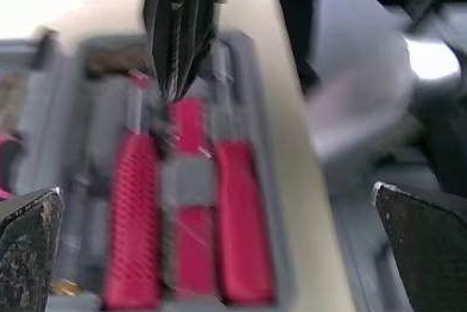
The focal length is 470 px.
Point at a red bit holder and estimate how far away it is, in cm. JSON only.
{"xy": [132, 287], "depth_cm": 20.0}
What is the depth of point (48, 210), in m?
0.09
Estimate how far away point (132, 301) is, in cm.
19.6
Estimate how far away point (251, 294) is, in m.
0.20
